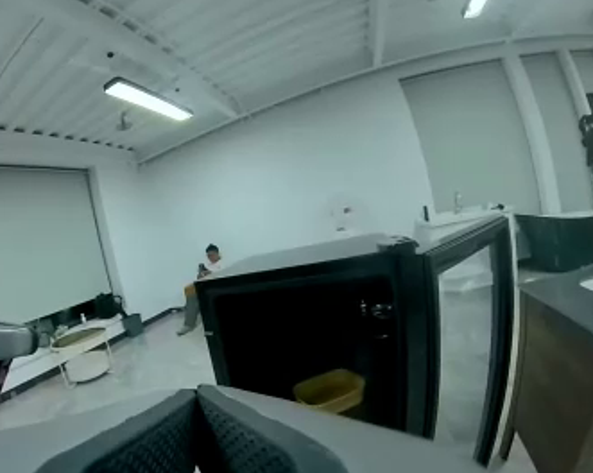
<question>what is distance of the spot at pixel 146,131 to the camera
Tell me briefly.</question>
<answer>3.5m, roughly.</answer>
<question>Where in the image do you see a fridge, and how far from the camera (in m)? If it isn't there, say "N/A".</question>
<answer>321,267, 0.4m</answer>
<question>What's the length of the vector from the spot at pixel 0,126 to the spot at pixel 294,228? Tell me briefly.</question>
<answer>Best guess: 3.9m.</answer>
